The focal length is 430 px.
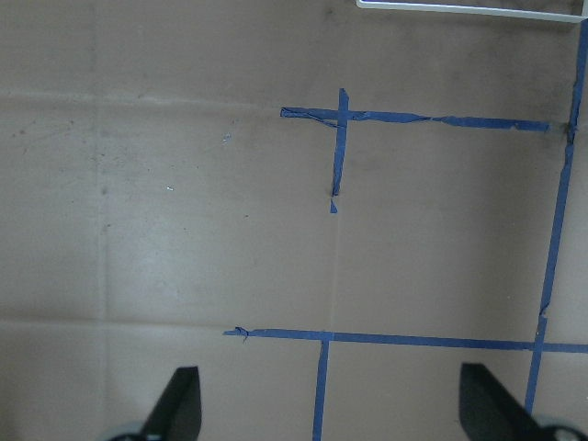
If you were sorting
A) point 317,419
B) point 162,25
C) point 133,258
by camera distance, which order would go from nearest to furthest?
point 162,25, point 133,258, point 317,419

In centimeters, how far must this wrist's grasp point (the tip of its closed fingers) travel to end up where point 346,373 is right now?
34.6

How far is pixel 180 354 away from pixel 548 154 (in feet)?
1.479

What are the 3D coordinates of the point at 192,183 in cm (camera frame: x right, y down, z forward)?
(-10.9, -3.9, 44.9)

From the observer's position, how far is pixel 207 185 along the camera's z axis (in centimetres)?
45.0

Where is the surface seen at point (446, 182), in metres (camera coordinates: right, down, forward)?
(0.159, -0.040, 0.450)

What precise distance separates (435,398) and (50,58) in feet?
1.810

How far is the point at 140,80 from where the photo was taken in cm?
43.2

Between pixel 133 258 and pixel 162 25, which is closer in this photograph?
pixel 162 25

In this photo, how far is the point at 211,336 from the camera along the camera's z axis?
47.6 centimetres

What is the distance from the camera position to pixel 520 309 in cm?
47.2

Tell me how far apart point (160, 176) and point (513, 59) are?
1.248 ft

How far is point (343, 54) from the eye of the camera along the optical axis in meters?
0.429

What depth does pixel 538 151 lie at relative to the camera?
44.5cm

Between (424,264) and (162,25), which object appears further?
(424,264)

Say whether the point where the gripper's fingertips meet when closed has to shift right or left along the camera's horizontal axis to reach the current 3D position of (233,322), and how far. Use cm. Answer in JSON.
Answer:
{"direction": "left", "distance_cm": 8.1}

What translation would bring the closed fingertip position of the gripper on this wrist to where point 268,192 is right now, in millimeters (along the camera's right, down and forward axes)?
(-40, -87, 291)

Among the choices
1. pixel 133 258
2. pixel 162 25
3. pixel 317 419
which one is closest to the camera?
pixel 162 25

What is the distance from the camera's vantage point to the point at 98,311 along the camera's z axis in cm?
47.1

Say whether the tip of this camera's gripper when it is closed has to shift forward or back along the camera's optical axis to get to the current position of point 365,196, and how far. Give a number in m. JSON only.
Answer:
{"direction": "forward", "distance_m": 0.292}

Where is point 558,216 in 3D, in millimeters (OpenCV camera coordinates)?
(280, -4, 456)

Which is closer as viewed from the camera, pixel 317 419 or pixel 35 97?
pixel 35 97

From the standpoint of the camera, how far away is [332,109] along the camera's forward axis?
43.8cm

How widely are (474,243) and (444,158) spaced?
0.099 m

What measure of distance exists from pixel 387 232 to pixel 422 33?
20.5cm

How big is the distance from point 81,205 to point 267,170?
0.201 m

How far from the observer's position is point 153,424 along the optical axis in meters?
0.110
